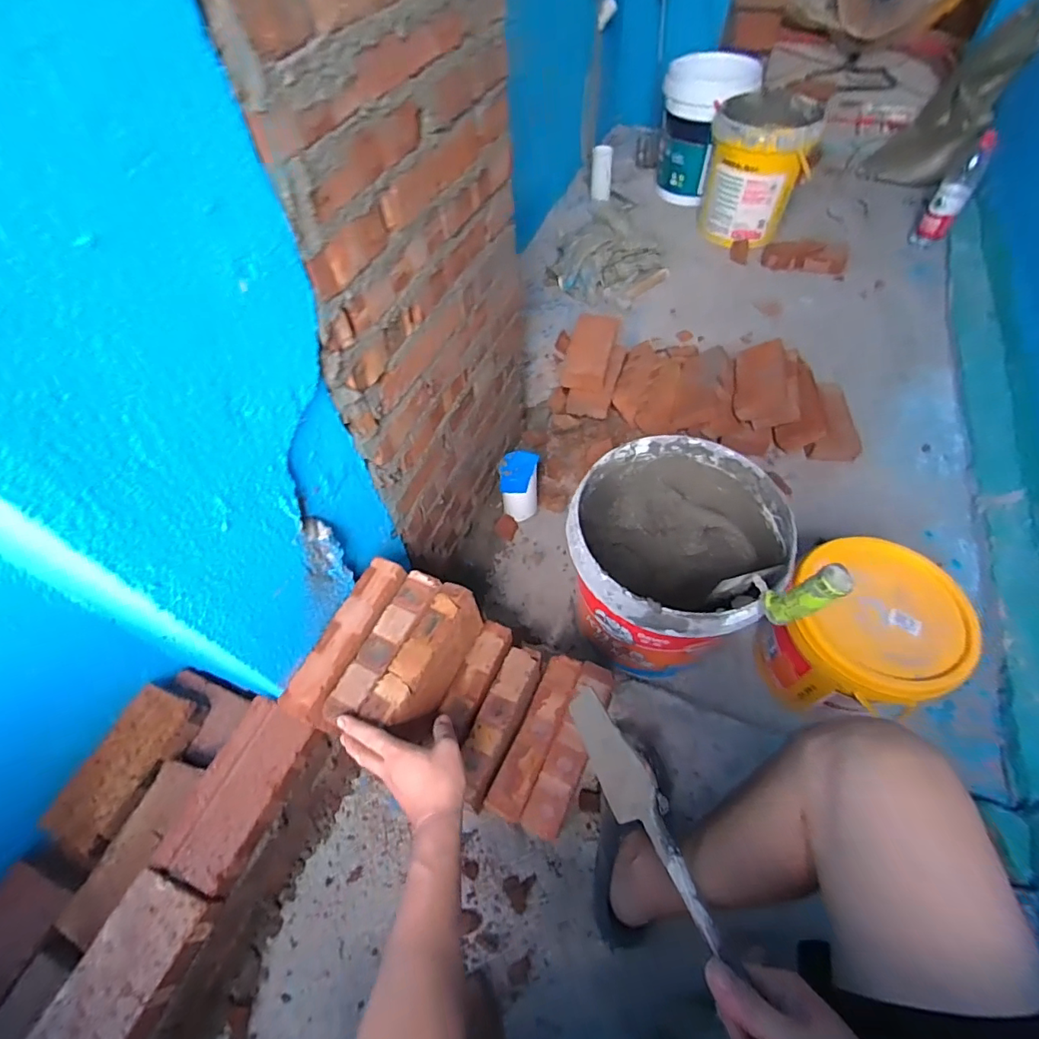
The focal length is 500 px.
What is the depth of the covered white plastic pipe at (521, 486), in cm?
109.6
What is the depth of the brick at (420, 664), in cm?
66.0
